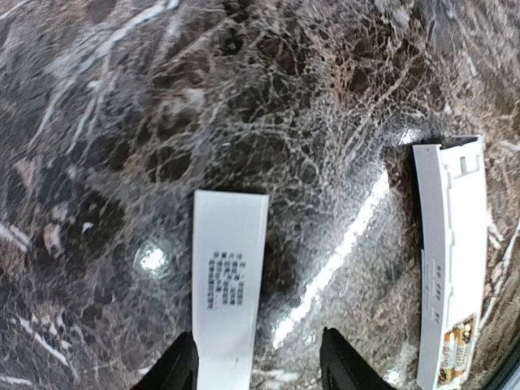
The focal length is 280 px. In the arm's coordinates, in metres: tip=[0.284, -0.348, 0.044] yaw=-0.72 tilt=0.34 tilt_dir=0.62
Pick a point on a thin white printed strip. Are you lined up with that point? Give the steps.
Thin white printed strip: at (230, 219)
Spot straight below the gripper: (255, 315)
Offset right in the picture ≈ -0.009 m
Offset up in the picture ≈ 0.043 m
Picture right, in the arm's axes = (cos(yaw), sin(yaw)) = (cos(-0.72), sin(-0.72)) = (0.752, -0.659)
Picture up, in the arm's axes = (-sin(yaw), cos(yaw)) = (0.659, 0.752)
Move = offset right × picture right + offset up × picture up = -0.009 × (0.752, -0.659) + 0.043 × (0.659, 0.752) = (0.022, 0.038) m
Target = tip + move = (0.284, -0.348) + (0.022, 0.038) = (0.306, -0.310) m
Distance to move = √(0.022² + 0.038²) = 0.044 m
Lined up (within 0.02 m)? 0.044 ≥ 0.02, so no
